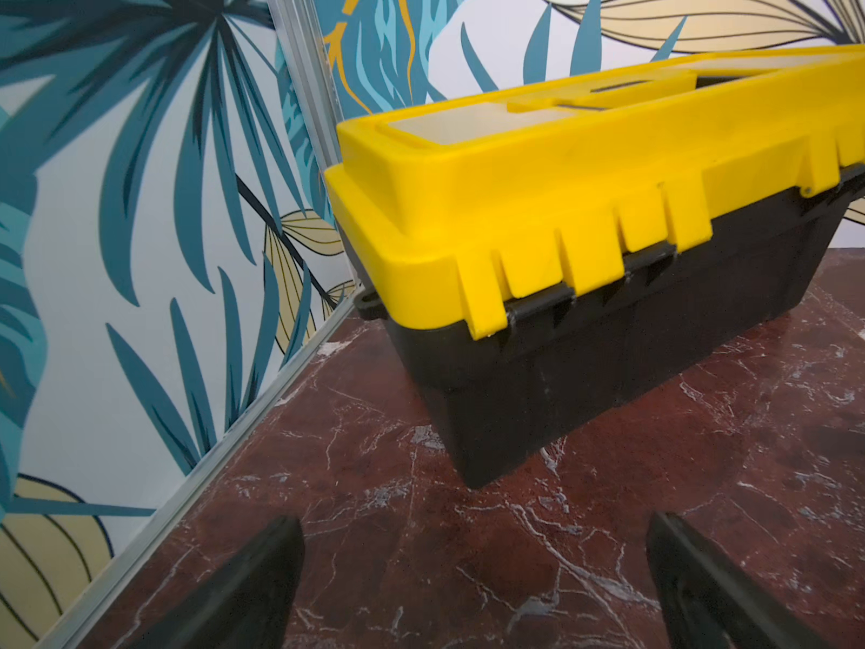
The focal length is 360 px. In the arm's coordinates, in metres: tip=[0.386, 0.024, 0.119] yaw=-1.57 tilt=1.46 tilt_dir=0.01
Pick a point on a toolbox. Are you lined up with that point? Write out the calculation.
Toolbox: pixel (573, 224)
Spot straight below the gripper: below the picture
Offset right in the picture ≈ 0.040 m
Offset up in the picture ≈ 0.080 m
Picture right, in the arm's axes = (cos(yaw), sin(yaw)) = (cos(-1.57), sin(-1.57)) = (0.001, -1.000)
Picture up, in the arm's axes = (-sin(yaw), cos(yaw)) = (1.000, 0.001)
Move = offset right * picture right + offset up * picture up = 0.040 * (0.001, -1.000) + 0.080 * (1.000, 0.001) = (0.080, -0.040) m
Goal = tip + move = (0.386, 0.024) + (0.080, -0.040) = (0.466, -0.016) m
Distance to move = sqrt(0.080^2 + (-0.040)^2) = 0.089 m
Lined up (within 0.02 m)? 0.089 >= 0.02, so no
